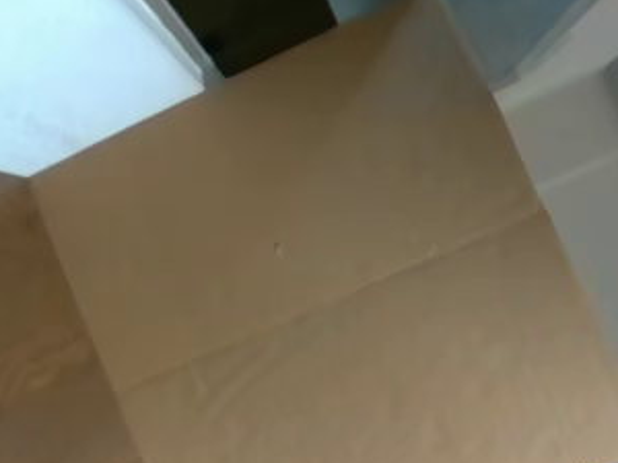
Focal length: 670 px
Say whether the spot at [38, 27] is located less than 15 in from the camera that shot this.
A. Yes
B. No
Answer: B
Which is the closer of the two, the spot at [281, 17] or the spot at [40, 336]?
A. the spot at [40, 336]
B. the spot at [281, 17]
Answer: A
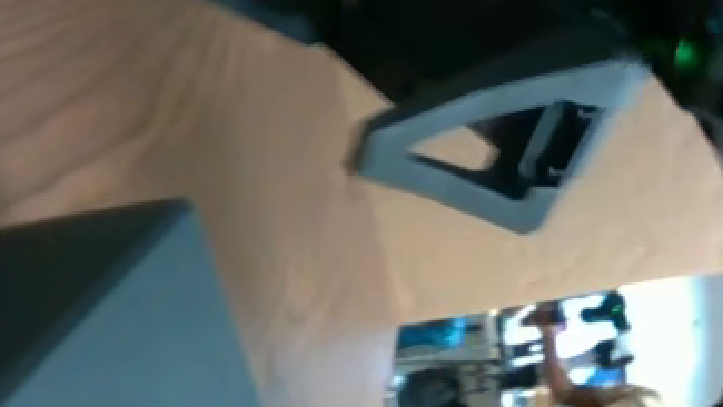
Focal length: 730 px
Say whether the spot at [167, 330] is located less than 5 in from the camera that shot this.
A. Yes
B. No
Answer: B
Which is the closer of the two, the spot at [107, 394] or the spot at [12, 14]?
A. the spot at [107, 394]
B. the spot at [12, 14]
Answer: A
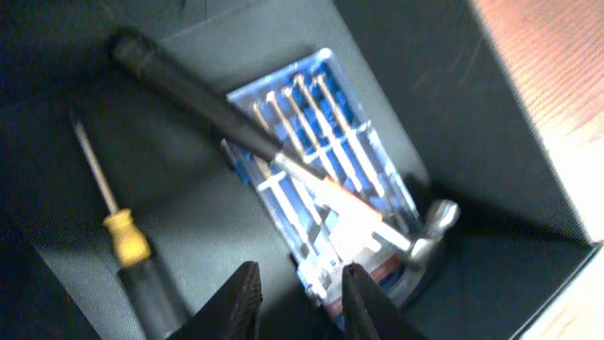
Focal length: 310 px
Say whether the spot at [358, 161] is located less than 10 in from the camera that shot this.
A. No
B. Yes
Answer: B
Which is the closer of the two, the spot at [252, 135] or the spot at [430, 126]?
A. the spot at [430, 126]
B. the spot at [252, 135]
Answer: B
